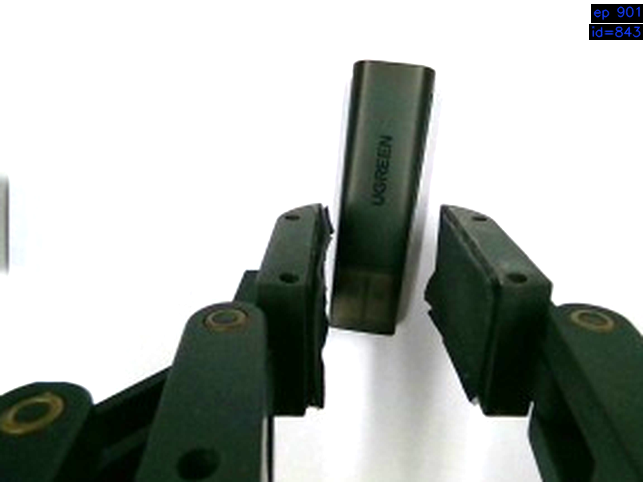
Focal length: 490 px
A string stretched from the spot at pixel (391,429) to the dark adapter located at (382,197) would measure 60 millimetres.
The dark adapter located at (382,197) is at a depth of 108 millimetres.
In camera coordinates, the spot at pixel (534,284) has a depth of 72 millimetres.
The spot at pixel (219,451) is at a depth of 50 millimetres.
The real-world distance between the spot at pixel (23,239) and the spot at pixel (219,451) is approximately 107 millimetres.
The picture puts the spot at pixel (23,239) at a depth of 130 millimetres.
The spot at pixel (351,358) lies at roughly 122 millimetres from the camera.
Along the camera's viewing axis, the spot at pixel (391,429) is 122 millimetres out.
